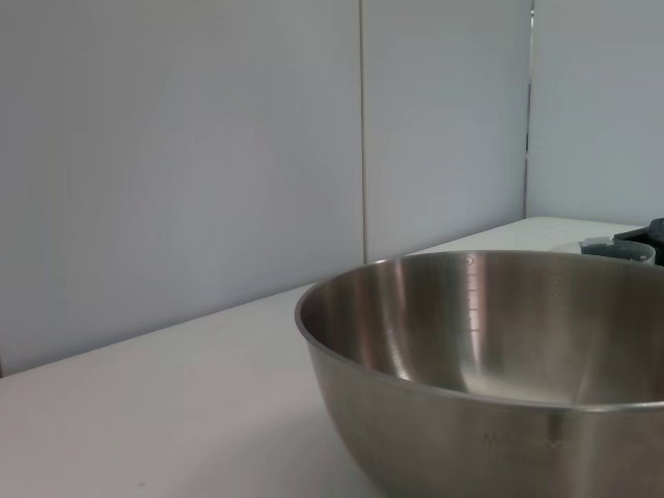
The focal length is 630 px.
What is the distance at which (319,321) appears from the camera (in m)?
0.324

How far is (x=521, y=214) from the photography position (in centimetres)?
98.9

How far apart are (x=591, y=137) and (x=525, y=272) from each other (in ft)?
1.966

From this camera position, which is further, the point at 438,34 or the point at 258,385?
the point at 438,34

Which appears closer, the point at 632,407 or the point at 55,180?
the point at 632,407

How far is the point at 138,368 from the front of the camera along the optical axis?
473 millimetres

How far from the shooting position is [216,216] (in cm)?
57.7

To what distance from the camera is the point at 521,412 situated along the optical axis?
20.7 centimetres

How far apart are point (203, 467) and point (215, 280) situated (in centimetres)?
26.7

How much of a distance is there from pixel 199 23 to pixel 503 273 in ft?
1.079

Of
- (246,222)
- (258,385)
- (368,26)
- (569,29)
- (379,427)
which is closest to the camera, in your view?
(379,427)

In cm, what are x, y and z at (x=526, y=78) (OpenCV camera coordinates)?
(29.5, -25.5, 93.5)

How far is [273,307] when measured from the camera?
0.602 meters

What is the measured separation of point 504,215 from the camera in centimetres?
95.2

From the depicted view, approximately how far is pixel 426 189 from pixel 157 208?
38.1 centimetres

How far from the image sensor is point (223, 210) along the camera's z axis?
1.908 feet

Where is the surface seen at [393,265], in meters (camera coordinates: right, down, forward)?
(0.042, 0.008, 0.385)

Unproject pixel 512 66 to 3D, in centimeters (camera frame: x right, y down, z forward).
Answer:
(26.4, -26.1, 90.0)

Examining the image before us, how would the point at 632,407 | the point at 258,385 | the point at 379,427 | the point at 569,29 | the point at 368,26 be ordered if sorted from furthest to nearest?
the point at 569,29, the point at 368,26, the point at 258,385, the point at 379,427, the point at 632,407

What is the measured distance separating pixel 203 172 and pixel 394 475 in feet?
1.217

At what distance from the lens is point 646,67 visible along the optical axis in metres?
0.829

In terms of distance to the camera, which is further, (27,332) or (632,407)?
(27,332)

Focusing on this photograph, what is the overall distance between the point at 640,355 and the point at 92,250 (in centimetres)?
39.1
